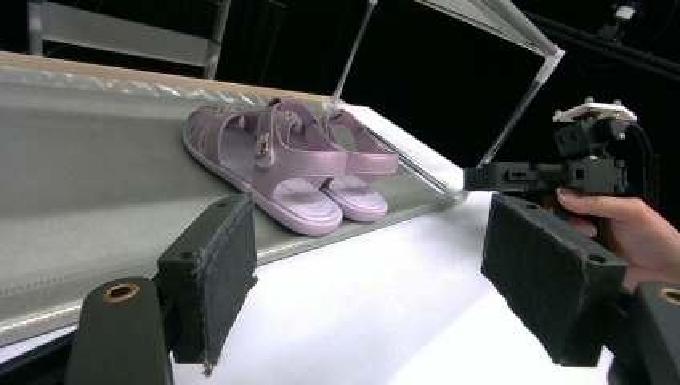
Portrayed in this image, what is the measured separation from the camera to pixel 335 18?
1600 mm

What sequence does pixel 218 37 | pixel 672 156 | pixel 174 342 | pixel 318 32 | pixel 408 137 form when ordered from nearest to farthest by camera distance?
pixel 174 342 → pixel 408 137 → pixel 672 156 → pixel 318 32 → pixel 218 37

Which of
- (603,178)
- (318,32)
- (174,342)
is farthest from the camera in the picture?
(318,32)

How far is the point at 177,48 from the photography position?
176.5 cm

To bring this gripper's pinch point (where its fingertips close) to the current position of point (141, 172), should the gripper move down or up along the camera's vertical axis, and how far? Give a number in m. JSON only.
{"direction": "up", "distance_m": 0.022}

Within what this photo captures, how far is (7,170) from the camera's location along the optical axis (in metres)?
0.204

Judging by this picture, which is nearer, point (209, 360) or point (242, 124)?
point (209, 360)

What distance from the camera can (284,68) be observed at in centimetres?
184.9

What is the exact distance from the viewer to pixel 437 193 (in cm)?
43.3

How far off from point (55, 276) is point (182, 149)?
0.153m

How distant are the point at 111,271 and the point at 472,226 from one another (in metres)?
0.343

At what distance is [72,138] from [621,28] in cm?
137.9

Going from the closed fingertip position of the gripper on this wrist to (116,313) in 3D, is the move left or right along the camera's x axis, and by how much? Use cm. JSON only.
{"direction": "left", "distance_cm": 4.8}

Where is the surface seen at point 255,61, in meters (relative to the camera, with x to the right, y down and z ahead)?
(-0.458, -0.712, 1.887)

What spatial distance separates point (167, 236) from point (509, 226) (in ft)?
0.627

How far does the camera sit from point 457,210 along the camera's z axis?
416 mm

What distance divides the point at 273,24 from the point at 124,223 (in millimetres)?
1779

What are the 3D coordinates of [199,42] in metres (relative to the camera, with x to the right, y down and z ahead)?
(-0.735, -0.787, 1.813)

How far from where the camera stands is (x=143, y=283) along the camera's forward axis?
2.67 inches

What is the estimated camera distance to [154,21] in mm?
1703

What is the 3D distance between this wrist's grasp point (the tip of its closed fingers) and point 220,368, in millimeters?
108

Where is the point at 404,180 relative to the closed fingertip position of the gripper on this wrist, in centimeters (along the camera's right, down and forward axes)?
(7.0, -2.3, 31.6)

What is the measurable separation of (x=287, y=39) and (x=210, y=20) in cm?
42.9

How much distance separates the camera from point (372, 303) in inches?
9.13

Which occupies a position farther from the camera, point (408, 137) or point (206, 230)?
point (408, 137)

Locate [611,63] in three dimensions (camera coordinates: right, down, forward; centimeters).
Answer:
(82.9, -39.5, 105.2)

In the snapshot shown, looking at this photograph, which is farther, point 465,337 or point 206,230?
point 465,337
